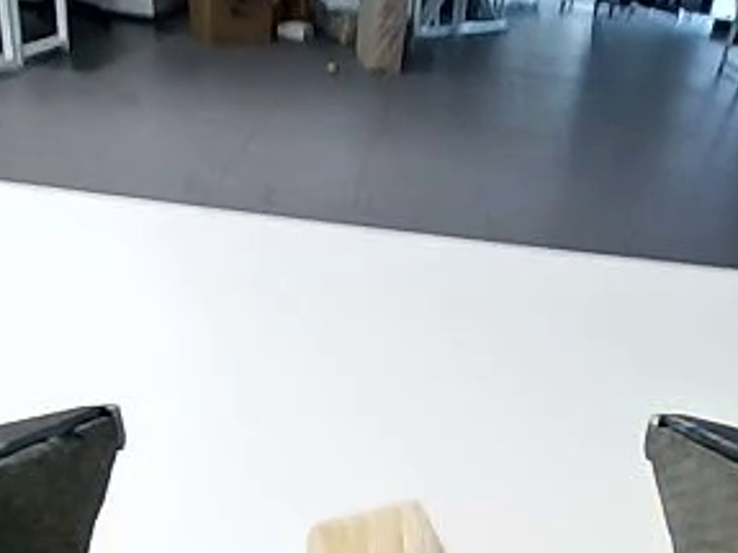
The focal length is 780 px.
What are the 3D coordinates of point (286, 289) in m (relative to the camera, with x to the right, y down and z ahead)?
(-0.041, 0.007, 0.391)

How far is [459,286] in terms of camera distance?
0.414 metres

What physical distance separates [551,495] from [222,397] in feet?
0.425

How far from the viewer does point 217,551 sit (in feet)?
0.730

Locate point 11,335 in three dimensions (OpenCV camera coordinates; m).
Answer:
(-0.146, 0.025, 0.327)

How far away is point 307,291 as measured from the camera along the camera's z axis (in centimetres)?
39.0

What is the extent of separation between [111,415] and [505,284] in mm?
345

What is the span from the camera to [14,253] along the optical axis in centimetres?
39.7

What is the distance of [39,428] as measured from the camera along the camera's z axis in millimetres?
84

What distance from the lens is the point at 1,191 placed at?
1.530ft

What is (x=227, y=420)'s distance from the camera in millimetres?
286

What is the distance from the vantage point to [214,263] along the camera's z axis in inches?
16.18

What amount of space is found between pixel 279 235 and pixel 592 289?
7.05 inches

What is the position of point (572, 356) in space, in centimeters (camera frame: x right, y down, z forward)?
(9.5, 3.7, 35.8)

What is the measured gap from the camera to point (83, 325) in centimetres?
33.9

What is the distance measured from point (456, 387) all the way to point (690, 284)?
0.203m
